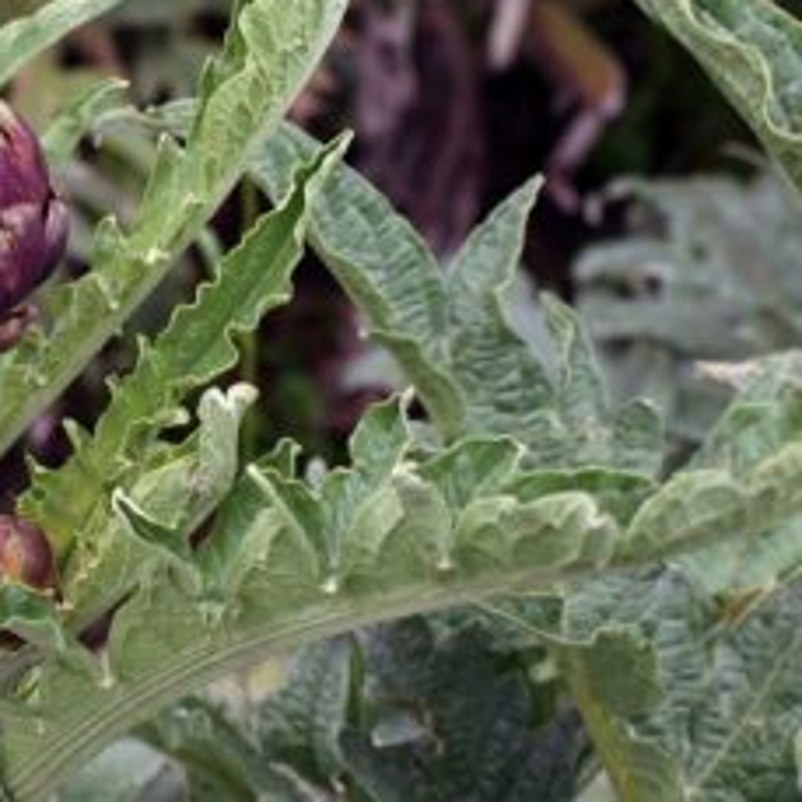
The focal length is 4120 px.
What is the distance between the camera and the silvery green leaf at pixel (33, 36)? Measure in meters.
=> 1.342 meters, roughly.
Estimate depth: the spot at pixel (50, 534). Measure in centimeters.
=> The depth is 129.4 centimeters.
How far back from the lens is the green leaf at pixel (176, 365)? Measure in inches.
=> 50.4 inches from the camera.
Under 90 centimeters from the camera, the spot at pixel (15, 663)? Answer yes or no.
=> No
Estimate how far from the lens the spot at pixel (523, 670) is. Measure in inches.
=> Around 57.3 inches.
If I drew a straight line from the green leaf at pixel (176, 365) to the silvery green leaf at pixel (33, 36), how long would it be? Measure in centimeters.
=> Somewhere around 13.0 centimeters.
